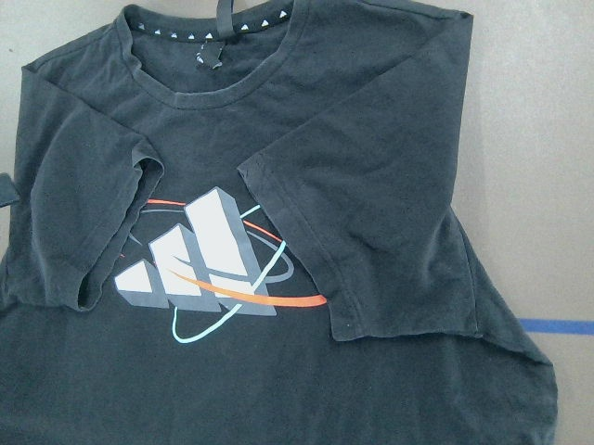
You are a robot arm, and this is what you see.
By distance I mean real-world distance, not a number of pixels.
**Question:** What is the distance between the point at [94, 92] and the point at [170, 27], measured point to point? No need to be exact.
**Answer:** 11 centimetres.

**Question:** Which is the far one, the point at [119, 305] or the point at [418, 217]?
**Answer:** The point at [119, 305].

**Question:** What depth would a depth sensor at the camera report for the point at [236, 214]? No need to be exact.
**Answer:** 39 centimetres.

**Question:** please estimate depth for the point at [160, 107]
No need to be exact.
**Answer:** 43 centimetres.

**Question:** How far does the point at [559, 209] lie from the point of view of this shot? No need to be exact.
**Answer:** 32 centimetres.

**Question:** I'd like the distance from the camera to the point at [94, 92]. No need to be exact.
**Answer:** 45 centimetres.

